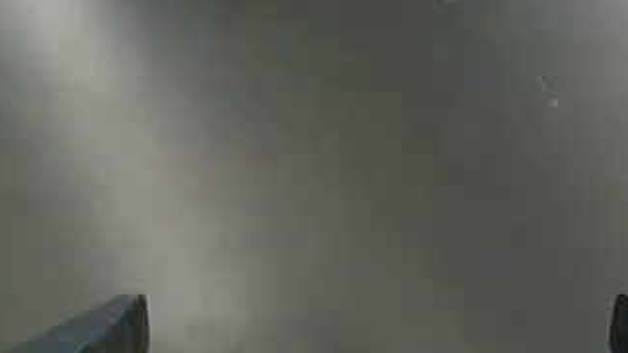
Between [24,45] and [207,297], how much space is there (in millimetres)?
156

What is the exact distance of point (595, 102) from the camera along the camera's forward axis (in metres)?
0.328

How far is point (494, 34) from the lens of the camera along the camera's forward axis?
1.110ft

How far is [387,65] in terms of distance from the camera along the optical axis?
0.330 m

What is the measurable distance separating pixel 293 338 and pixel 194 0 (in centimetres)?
17.8

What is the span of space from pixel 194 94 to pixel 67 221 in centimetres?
8.5

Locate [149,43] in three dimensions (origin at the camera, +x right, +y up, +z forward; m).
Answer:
(-0.082, 0.066, 0.330)

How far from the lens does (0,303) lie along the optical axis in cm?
28.7

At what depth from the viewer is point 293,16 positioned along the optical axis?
0.337 m

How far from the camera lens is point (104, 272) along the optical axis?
0.961 ft

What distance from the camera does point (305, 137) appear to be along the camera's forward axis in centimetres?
31.7

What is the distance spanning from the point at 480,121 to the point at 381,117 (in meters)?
0.051

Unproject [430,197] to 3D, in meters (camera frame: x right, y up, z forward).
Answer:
(0.057, -0.011, 0.309)

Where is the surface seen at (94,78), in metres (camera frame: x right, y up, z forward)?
(-0.107, 0.047, 0.323)

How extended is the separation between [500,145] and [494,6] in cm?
7.8

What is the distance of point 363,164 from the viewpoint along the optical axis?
1.028 ft

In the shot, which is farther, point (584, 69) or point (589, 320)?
point (584, 69)

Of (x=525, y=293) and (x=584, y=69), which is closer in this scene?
(x=525, y=293)

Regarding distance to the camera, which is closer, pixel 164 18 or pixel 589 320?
pixel 589 320

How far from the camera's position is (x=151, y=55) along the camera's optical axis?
0.328 m

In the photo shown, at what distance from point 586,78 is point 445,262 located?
0.126m
